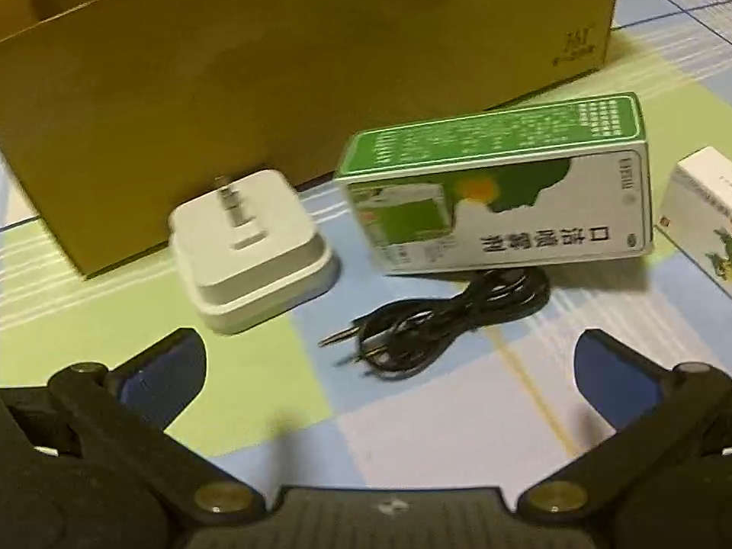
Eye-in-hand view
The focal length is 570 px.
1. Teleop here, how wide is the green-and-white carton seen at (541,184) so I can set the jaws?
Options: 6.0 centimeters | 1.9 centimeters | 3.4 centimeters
6.0 centimeters
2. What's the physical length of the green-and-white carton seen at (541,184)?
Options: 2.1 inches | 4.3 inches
4.3 inches
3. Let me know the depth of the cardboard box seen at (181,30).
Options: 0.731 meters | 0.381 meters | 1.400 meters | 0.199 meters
0.199 meters
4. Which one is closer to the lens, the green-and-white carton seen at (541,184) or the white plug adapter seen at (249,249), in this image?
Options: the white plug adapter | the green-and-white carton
the green-and-white carton
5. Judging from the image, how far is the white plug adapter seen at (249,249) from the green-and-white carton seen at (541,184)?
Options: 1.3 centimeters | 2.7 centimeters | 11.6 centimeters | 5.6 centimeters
11.6 centimeters
